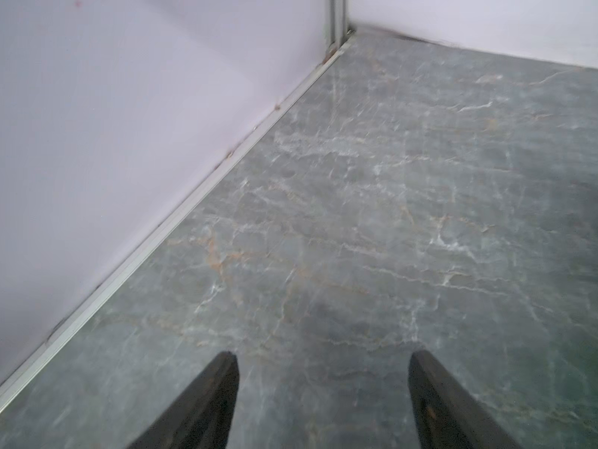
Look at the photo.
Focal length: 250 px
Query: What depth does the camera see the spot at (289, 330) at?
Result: 17.3 cm
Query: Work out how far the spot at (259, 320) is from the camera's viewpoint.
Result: 18.0 cm
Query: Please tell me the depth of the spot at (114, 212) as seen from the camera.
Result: 24.7 cm
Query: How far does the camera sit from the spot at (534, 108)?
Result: 26.7 cm
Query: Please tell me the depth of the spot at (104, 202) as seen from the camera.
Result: 23.6 cm
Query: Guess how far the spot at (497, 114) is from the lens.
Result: 26.9 cm
